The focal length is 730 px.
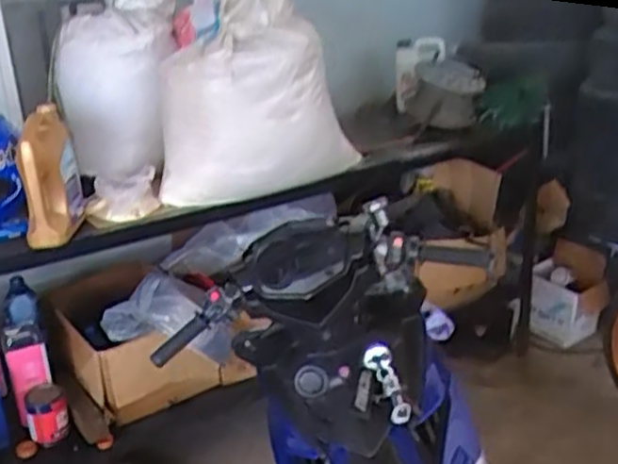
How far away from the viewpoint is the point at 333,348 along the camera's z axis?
136.4 centimetres

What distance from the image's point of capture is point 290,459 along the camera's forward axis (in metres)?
1.40

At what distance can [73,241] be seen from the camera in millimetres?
1730

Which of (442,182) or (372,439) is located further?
(442,182)

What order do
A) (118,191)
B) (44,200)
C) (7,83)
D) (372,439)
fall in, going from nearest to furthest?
(372,439), (44,200), (118,191), (7,83)

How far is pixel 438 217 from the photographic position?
8.160 ft

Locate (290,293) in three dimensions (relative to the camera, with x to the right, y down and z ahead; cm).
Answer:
(-3.2, 10.6, 125.0)

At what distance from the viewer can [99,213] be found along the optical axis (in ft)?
6.02

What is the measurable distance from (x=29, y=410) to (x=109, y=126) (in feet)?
2.69

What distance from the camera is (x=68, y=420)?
192.9 centimetres

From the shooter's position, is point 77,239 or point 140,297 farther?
point 140,297

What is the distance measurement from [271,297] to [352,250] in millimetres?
161

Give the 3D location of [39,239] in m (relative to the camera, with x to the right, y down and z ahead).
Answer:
(-0.624, 0.016, 1.661)

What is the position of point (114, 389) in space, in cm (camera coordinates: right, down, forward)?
(-52.1, 42.0, 193.2)

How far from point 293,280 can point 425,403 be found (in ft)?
1.29

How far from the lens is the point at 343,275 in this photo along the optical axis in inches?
48.96

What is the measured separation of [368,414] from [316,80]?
0.88 meters

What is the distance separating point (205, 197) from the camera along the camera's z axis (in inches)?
72.74

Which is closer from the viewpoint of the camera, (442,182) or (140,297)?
(140,297)

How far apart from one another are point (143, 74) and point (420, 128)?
1.00m

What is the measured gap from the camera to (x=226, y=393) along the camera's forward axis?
2.02 meters

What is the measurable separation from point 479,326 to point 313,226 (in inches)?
67.45

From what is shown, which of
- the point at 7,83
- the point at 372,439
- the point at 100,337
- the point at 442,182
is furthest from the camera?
the point at 442,182
